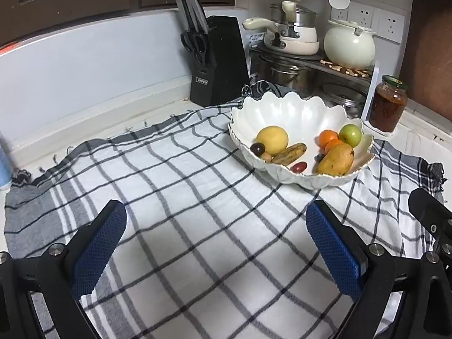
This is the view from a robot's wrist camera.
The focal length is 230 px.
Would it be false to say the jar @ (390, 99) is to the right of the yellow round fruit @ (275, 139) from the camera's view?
No.
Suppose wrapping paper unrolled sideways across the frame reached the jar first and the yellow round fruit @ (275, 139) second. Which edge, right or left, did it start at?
Right.
